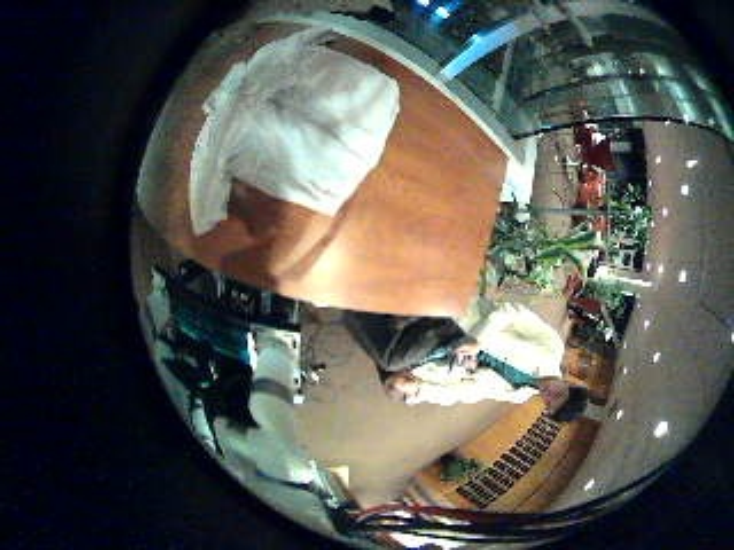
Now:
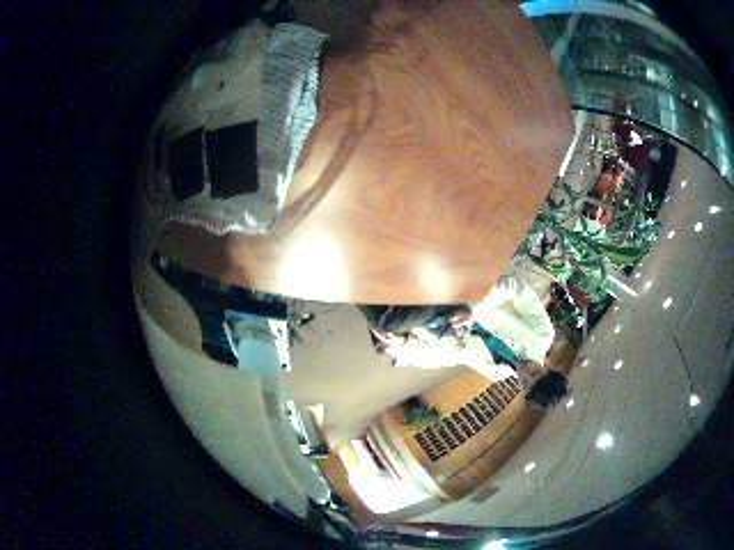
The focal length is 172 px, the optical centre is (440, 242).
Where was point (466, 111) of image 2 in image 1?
[403, 174]
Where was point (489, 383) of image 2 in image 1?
[528, 424]
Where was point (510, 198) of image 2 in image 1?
[456, 222]
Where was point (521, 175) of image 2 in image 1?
[461, 204]
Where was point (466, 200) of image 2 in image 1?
[418, 228]
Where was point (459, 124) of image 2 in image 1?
[400, 183]
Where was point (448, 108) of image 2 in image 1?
[391, 176]
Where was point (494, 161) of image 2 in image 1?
[432, 200]
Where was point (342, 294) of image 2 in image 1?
[341, 299]
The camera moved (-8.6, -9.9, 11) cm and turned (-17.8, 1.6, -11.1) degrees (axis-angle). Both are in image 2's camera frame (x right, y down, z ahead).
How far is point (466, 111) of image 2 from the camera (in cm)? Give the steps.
Match in image 1: (403, 174)
Lens distortion: too large to triangulate
Depth by eye ≈ 19.2 cm
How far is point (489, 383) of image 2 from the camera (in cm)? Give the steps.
Match in image 1: (528, 424)
Lens distortion: too large to triangulate
Depth by eye ≈ 380.3 cm
